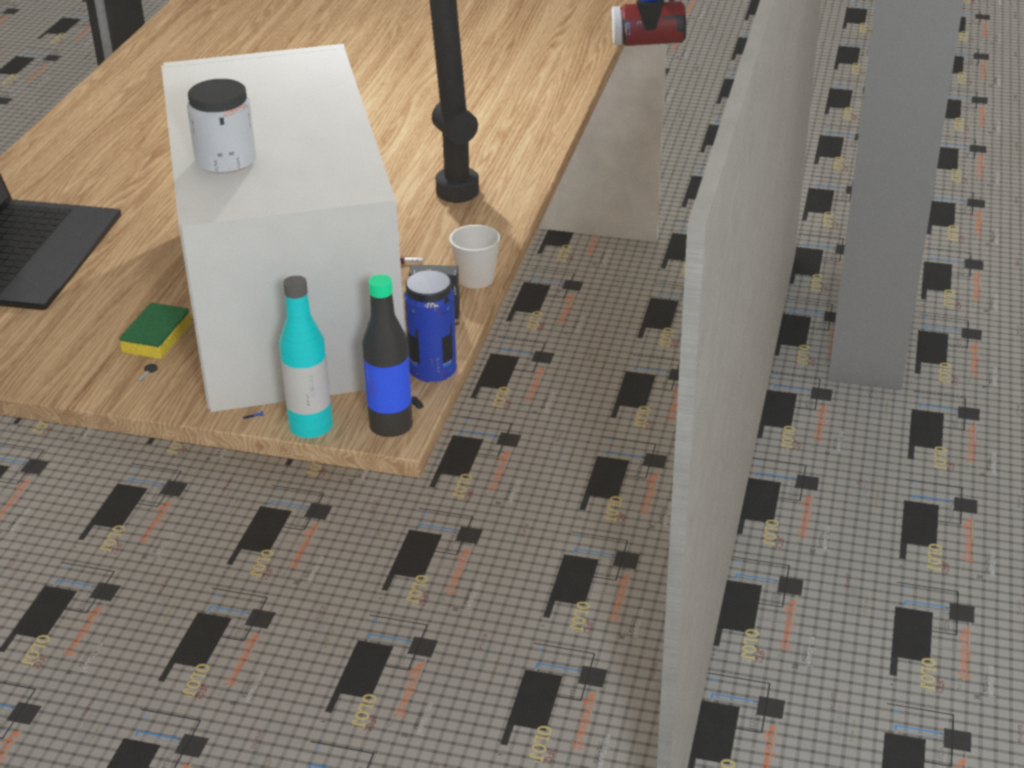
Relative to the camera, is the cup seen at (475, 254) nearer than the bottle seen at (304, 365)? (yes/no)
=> no
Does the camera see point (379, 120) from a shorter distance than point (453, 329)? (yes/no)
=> no
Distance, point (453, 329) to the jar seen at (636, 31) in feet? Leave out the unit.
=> 2.5
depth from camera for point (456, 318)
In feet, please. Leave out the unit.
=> 7.8
